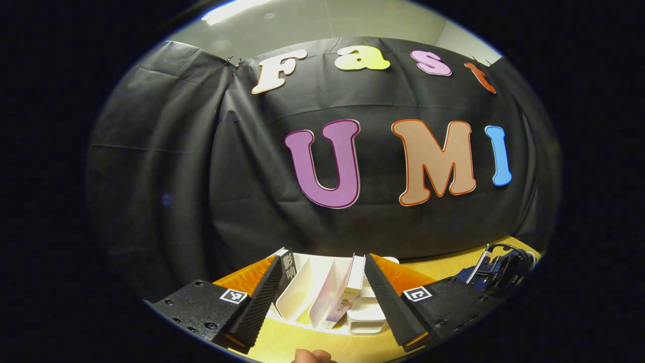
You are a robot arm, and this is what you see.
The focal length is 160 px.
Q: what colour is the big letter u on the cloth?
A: purple
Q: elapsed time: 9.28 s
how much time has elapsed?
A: 9.28 s
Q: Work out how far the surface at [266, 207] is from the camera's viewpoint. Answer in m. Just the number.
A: 0.621
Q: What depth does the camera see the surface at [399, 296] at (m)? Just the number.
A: 0.063
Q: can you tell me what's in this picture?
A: a fisheye view of a gripper's two jaws over a table with some white containers on it, in front of a dark cloth backdrop decorated with colourful letters.
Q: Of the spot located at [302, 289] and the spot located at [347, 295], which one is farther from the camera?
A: spot located at [302, 289]
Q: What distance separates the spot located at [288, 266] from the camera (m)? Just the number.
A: 0.387
